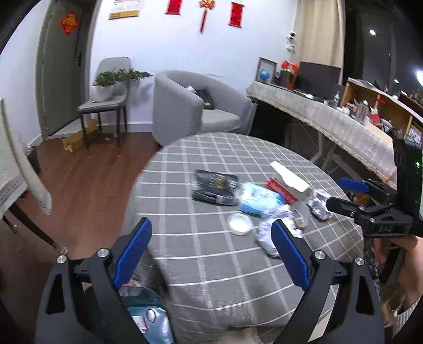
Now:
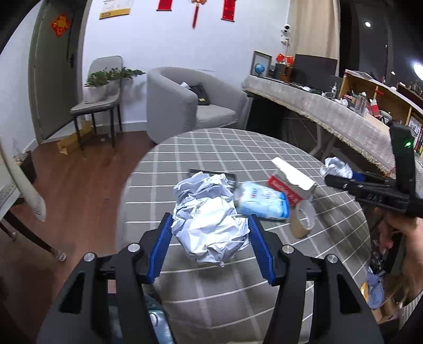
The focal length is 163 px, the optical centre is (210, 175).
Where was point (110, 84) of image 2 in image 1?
[117, 84]
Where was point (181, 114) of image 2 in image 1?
[186, 117]
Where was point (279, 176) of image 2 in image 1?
[277, 179]
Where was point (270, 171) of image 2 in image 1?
[269, 175]
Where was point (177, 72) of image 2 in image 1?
[183, 76]
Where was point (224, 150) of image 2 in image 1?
[228, 154]
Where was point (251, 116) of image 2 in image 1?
[255, 122]
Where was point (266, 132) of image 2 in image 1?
[268, 137]
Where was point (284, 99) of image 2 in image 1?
[288, 106]
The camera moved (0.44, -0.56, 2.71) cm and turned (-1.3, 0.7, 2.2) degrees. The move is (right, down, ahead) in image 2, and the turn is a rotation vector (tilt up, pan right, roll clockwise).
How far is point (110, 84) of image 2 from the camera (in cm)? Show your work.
In image 1: (117, 84)
Lens distortion: too large to triangulate
Depth by eye ~ 103.7 cm
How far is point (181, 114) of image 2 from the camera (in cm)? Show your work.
In image 1: (186, 117)
Lens distortion: small
With the camera's turn undone = (186, 117) rotated by (1.3, -0.7, -2.2) degrees = (181, 114)
Shift in x = 181 - 181 = 0 px, too small to triangulate
Depth by eye ~ 86.9 cm
